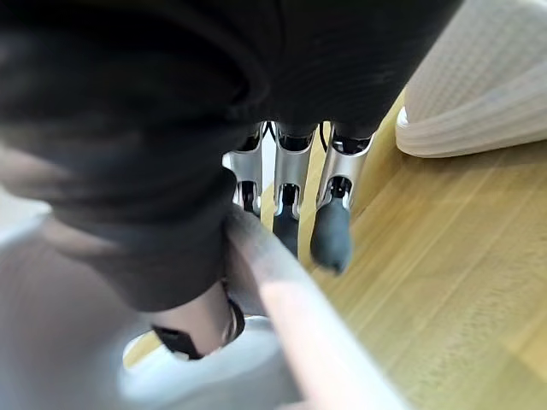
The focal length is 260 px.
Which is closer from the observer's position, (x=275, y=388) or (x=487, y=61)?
(x=275, y=388)

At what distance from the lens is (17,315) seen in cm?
6.7

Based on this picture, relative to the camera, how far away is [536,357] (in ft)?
0.227

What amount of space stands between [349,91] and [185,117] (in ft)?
0.144

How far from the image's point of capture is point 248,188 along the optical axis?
13.0 centimetres

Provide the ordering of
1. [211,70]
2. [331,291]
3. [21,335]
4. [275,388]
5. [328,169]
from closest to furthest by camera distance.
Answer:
[211,70] < [21,335] < [275,388] < [328,169] < [331,291]

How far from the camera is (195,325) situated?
71mm

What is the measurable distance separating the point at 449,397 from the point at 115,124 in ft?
0.370

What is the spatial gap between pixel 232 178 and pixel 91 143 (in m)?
0.033

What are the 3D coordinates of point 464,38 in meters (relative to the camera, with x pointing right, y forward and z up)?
(0.097, 0.125, 0.087)

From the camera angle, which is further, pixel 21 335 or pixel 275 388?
pixel 275 388

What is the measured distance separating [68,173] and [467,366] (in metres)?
0.117

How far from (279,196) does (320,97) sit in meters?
0.072

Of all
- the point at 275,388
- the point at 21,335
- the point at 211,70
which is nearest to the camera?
the point at 211,70

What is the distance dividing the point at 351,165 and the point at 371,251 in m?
0.073

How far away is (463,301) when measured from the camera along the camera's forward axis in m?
0.095

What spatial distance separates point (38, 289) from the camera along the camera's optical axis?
66 mm

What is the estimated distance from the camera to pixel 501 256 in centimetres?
9.6

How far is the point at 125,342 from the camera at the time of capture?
0.285 ft

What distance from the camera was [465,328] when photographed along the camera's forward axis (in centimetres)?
8.9

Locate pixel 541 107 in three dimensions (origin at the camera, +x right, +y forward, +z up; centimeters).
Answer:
(12.1, 11.1, 4.8)

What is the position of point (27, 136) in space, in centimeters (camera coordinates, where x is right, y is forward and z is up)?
(-3.7, 3.9, 1.2)
